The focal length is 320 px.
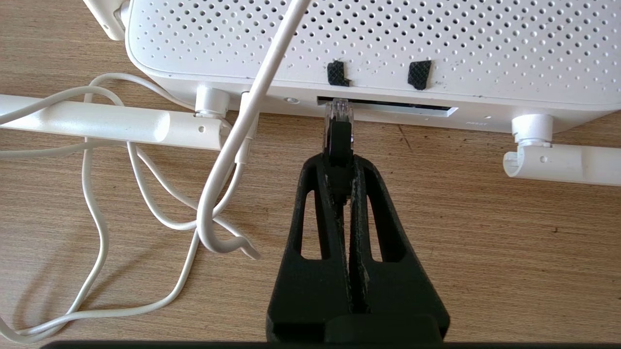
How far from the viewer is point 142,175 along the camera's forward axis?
0.141 metres

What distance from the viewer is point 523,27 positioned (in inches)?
4.65

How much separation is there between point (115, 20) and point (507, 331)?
0.730ft

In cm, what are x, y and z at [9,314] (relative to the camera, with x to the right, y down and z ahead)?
(-14.5, 6.4, 15.0)

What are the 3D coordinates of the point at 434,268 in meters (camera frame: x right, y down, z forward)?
(0.055, 0.040, 0.142)

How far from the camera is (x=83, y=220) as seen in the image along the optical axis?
0.506 ft

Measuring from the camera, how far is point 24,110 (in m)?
0.129

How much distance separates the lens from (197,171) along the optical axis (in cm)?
15.5

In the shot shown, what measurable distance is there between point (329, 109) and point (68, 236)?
0.141 metres

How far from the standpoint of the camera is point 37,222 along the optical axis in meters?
0.156

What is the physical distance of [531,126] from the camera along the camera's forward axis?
0.400ft

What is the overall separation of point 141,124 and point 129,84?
0.160ft

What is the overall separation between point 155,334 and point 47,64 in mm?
153

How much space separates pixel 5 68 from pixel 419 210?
0.756 ft

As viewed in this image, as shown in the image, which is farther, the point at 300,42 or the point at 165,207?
the point at 165,207

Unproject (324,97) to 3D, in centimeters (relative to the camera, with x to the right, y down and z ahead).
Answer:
(0.5, -3.4, 13.1)

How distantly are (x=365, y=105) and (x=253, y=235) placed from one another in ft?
0.256

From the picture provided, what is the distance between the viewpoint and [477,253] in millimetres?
141

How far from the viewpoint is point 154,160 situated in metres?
0.156

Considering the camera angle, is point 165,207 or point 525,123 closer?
point 525,123
